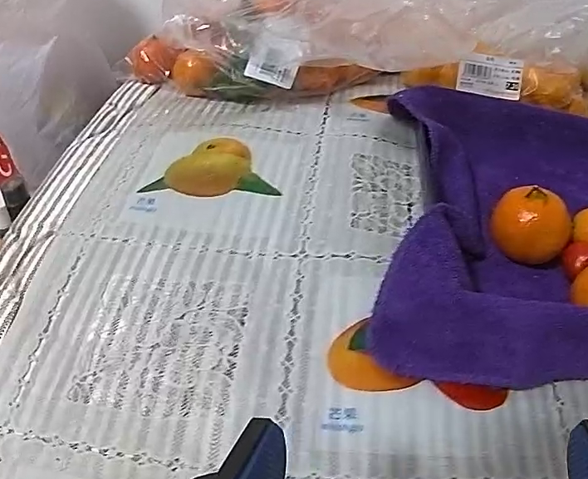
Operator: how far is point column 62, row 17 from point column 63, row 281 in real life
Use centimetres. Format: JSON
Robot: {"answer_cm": 29.7}
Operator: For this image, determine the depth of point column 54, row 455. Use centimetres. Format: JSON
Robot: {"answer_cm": 17.9}
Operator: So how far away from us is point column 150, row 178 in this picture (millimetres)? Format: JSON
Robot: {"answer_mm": 313}
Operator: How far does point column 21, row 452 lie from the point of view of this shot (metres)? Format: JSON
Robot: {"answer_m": 0.179}
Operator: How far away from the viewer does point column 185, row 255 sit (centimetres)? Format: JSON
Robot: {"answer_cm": 26.5}
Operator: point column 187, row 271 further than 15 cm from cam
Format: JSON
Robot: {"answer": true}
